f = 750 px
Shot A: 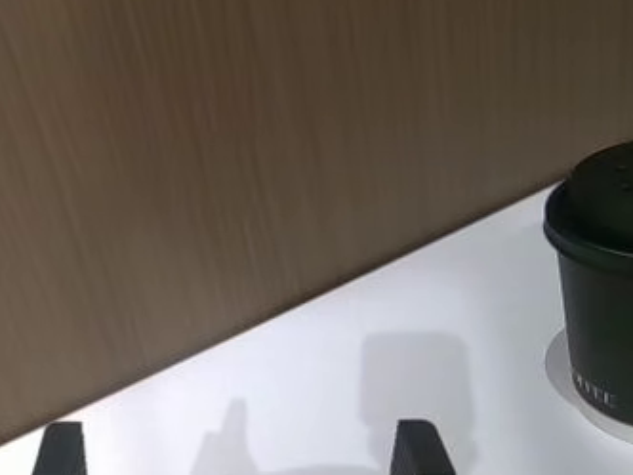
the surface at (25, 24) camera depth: 0.320 m
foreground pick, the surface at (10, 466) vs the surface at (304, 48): the surface at (10, 466)
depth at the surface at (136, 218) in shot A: 0.381 m
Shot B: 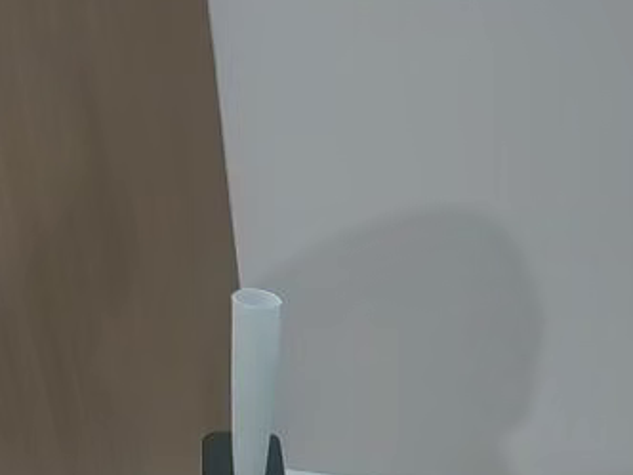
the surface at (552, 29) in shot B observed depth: 0.599 m
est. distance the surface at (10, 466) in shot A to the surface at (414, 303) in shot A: 0.225 m
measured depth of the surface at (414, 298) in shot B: 0.687 m
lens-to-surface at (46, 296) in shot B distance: 0.450 m
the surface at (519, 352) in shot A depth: 0.373 m
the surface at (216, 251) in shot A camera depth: 0.415 m
